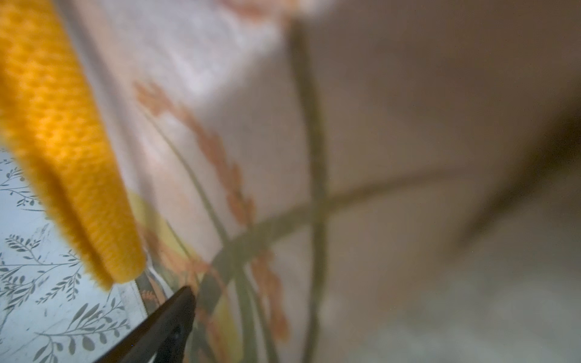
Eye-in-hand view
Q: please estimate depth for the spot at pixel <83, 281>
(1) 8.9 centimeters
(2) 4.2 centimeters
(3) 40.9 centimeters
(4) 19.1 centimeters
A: 4
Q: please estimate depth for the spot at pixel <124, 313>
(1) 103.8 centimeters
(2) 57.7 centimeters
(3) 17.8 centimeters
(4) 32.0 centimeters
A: 3
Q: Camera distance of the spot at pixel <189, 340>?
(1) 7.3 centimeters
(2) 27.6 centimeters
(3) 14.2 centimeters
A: 3
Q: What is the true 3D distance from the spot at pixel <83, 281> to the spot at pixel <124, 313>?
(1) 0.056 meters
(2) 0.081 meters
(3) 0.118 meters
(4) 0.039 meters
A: 1
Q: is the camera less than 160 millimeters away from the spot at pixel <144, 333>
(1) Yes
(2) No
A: 1
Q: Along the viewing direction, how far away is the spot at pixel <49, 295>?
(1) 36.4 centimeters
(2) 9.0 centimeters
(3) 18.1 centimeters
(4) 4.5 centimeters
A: 3
